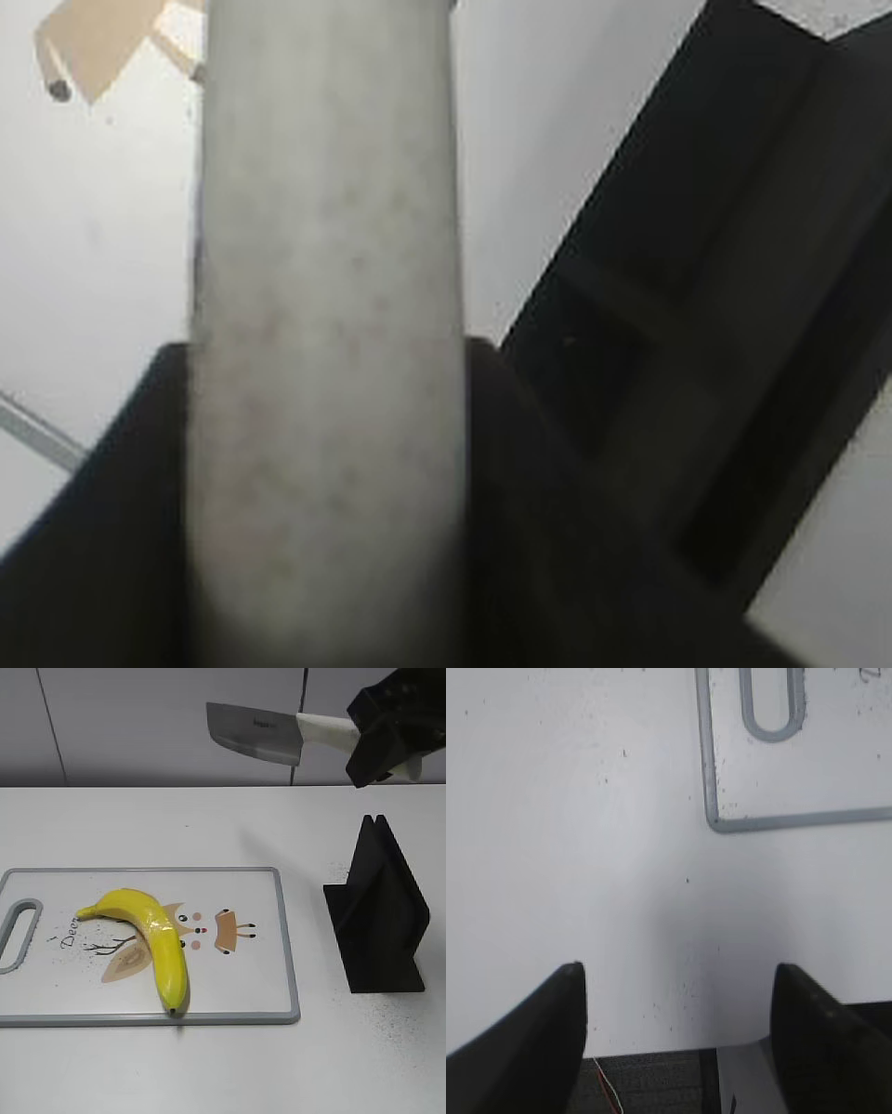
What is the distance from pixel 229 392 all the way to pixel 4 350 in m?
0.274

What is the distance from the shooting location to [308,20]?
0.298ft

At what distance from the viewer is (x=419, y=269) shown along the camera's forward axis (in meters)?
0.093

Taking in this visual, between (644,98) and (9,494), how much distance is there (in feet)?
0.629

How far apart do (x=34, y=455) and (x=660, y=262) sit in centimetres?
16.7

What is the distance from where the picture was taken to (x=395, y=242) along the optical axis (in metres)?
0.092

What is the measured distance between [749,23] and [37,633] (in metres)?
0.282

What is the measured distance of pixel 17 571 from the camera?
8.3 cm

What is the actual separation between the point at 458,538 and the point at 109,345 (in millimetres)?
263

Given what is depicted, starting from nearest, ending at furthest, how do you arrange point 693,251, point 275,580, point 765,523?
point 275,580 → point 765,523 → point 693,251

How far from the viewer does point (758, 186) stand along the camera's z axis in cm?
30.8

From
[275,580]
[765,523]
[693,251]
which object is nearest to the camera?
[275,580]

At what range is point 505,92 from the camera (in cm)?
33.5

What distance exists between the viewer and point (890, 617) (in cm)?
34.7

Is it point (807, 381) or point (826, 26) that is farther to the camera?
point (826, 26)

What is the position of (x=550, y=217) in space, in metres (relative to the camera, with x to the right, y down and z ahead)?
(0.026, -0.029, 0.339)

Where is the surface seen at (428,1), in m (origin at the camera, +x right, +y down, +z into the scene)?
(-0.001, -0.024, 0.095)

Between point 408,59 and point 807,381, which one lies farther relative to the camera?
point 807,381

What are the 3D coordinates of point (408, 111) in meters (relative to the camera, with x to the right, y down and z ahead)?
(-0.003, -0.015, 0.093)

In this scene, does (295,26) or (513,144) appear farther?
(513,144)

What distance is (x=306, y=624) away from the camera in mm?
90

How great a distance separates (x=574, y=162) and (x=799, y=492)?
0.426 feet

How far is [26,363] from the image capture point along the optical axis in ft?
1.139
